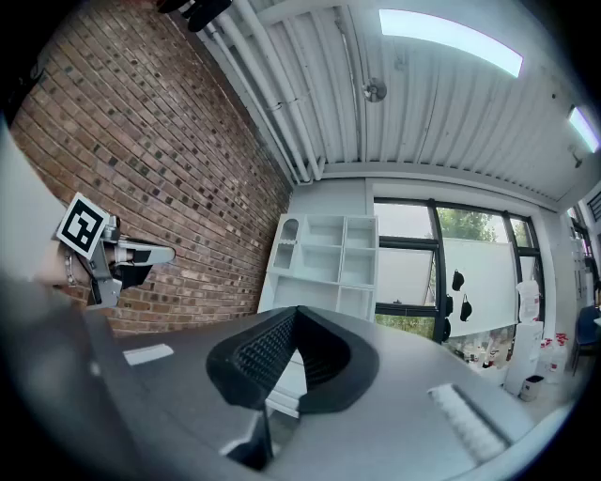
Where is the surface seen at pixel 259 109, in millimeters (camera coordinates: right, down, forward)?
(-361, -1154, 987)

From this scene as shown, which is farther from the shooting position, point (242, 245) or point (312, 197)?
point (312, 197)

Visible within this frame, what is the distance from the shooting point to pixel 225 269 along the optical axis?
1022mm

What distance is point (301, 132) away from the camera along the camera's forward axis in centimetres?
116.8

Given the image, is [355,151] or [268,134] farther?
[355,151]

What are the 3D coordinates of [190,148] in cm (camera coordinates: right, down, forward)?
(-67.4, -54.6, 65.4)

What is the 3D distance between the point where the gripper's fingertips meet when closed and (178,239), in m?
0.900

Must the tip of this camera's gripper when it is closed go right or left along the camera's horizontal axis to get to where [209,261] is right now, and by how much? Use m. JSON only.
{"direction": "left", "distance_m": 0.623}

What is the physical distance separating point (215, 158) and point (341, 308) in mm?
1665

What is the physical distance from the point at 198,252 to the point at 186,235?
140 mm

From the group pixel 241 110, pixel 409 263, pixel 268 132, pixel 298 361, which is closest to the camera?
pixel 298 361

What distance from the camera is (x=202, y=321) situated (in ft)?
2.623

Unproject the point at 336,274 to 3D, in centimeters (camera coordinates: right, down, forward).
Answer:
(36.4, 36.8, 134.9)

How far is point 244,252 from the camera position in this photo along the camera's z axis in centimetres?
121.9

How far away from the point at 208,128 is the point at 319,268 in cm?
153.3

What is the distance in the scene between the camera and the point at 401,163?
1.525 m

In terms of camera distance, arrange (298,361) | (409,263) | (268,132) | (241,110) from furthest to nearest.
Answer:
(409,263) > (268,132) > (241,110) > (298,361)

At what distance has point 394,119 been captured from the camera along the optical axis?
1.079 m

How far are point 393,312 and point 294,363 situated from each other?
4.146ft

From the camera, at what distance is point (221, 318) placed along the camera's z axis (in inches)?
37.93

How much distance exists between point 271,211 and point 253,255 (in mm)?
548

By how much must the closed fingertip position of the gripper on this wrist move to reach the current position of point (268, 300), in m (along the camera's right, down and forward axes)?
(-0.317, 0.586, 1.250)

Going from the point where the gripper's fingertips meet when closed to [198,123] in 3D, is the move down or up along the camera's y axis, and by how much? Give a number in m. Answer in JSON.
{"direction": "up", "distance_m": 0.801}

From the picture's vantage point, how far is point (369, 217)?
3.950ft

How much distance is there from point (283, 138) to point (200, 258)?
149.1cm

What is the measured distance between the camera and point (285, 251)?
1358mm

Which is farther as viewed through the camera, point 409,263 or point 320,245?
point 409,263
